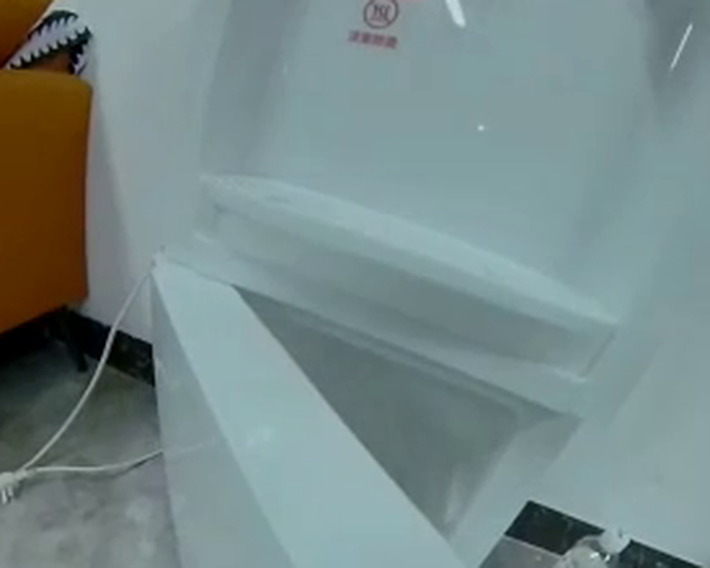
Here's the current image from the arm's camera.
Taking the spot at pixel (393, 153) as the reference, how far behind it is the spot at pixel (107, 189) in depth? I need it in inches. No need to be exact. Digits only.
17
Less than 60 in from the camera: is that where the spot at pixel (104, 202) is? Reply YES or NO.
YES
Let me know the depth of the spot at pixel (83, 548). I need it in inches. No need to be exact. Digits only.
15
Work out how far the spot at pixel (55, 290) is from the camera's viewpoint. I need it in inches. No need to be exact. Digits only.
26
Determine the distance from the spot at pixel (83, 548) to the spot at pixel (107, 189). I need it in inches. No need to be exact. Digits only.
22
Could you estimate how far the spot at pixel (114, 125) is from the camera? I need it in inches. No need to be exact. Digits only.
24
